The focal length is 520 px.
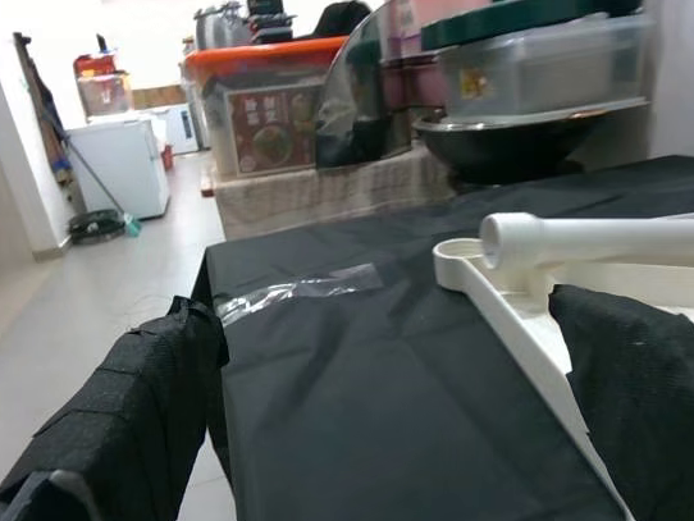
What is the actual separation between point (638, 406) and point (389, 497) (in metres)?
0.222

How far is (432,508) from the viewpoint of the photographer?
261 mm

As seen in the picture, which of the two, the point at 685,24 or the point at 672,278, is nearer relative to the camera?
the point at 672,278

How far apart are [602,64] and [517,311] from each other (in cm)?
63.8

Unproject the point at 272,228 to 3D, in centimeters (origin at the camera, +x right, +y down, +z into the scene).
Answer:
(-17.0, -7.2, 120.2)

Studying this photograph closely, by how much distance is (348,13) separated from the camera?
1231 mm

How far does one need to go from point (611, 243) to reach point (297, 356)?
26.5 cm

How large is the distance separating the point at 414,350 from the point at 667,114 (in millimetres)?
786

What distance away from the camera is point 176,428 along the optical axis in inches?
3.24

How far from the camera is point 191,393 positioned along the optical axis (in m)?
0.089

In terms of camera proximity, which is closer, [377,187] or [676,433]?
[676,433]

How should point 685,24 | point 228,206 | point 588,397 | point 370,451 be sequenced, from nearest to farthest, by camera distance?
point 588,397 → point 370,451 → point 685,24 → point 228,206

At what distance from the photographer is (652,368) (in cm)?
7.2

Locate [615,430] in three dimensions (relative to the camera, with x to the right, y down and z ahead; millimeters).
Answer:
(41, 26, 80)

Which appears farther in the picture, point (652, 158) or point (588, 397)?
point (652, 158)

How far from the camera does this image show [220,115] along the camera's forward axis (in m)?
1.155

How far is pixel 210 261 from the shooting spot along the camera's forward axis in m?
0.664

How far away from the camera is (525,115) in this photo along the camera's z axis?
0.876 meters

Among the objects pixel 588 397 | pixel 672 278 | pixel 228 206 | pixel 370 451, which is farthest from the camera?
pixel 228 206

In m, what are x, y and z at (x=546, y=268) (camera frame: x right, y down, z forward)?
(0.160, 0.006, 0.425)

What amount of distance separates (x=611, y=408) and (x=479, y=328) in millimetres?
345

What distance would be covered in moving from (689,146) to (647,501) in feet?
3.257

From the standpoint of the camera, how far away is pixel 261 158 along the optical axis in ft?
3.888
